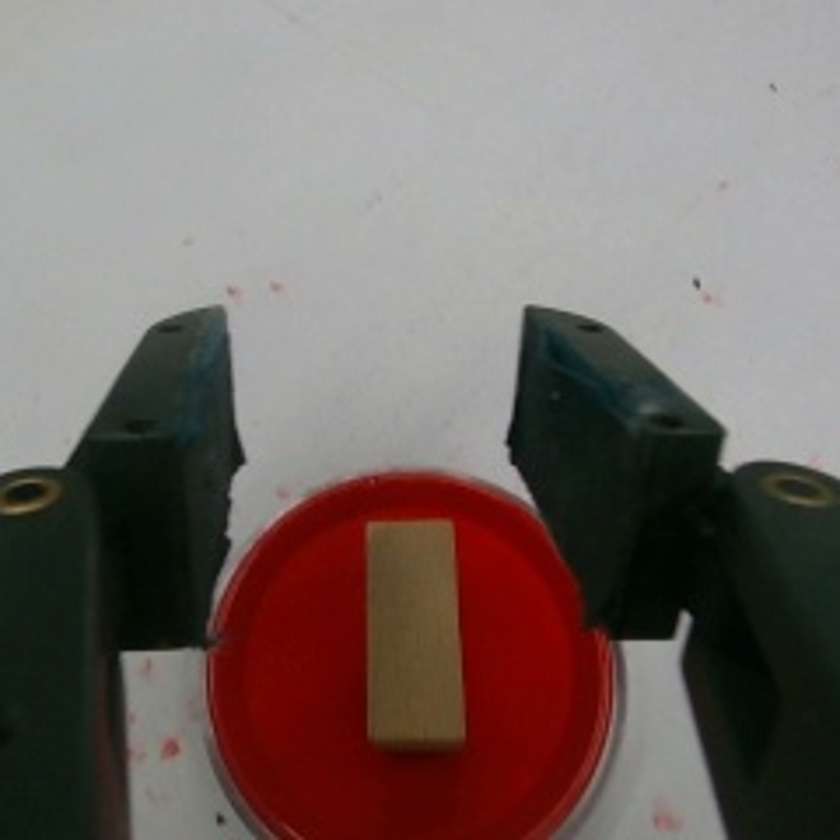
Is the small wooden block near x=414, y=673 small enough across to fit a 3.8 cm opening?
Yes
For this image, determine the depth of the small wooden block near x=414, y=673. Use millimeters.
127 mm from the camera.
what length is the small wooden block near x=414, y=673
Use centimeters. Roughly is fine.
That's around 4 cm.
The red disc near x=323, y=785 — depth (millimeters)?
135 mm or so.
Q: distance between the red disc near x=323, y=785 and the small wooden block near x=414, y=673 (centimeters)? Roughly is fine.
They're about 3 cm apart.
